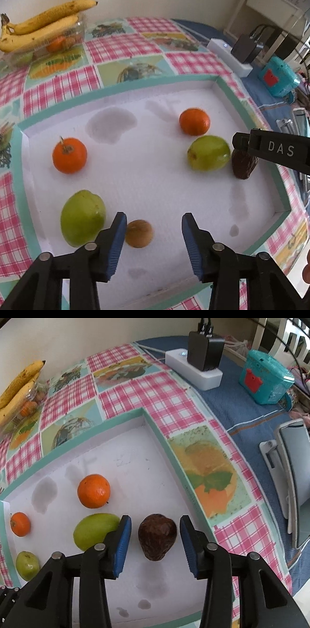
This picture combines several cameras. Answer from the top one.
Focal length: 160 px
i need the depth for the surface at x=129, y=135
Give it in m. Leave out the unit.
0.179
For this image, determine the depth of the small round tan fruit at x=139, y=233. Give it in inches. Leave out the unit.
4.7
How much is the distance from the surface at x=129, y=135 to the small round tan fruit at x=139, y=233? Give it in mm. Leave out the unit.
106
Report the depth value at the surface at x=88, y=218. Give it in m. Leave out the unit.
0.108
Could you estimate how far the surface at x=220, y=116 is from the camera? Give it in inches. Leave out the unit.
8.6
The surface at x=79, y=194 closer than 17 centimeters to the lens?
Yep.
